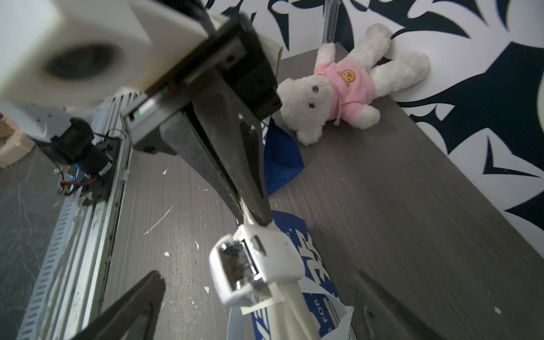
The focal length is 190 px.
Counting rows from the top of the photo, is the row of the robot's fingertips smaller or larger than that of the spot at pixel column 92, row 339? smaller
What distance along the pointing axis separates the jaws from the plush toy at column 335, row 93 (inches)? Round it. about 15in
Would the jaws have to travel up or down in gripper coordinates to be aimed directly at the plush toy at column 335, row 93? up
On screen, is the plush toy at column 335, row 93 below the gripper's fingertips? no
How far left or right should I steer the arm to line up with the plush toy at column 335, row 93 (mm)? 157mm to the right
